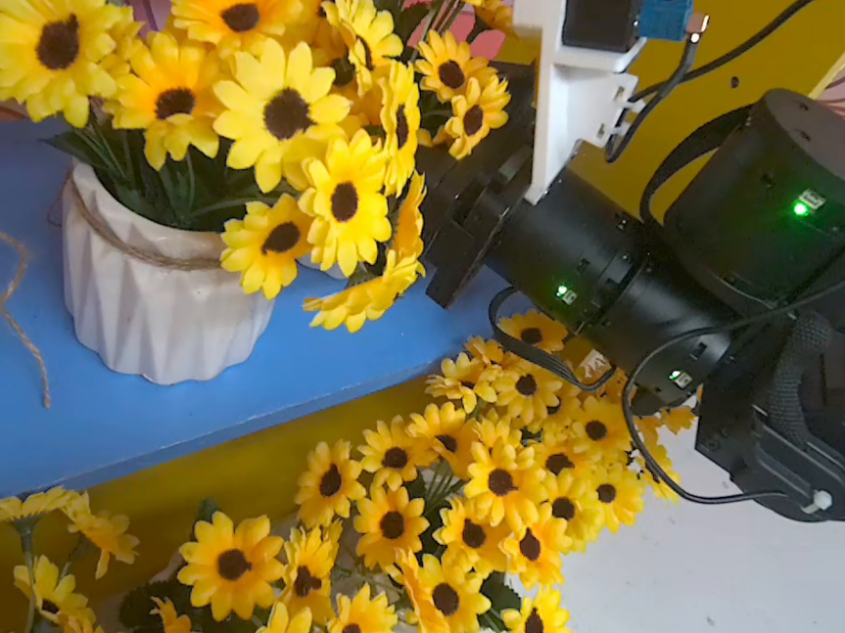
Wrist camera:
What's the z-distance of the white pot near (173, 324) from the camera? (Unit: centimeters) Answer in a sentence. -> The range from the camera to the white pot near (173, 324) is 25 cm.
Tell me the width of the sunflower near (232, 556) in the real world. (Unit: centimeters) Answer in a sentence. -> The width of the sunflower near (232, 556) is 4 cm.
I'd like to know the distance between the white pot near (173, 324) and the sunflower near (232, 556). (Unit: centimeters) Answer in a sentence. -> The white pot near (173, 324) and the sunflower near (232, 556) sit about 9 cm from each other.
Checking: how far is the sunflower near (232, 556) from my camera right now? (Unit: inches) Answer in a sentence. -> In this image, the depth of the sunflower near (232, 556) is roughly 10 in.
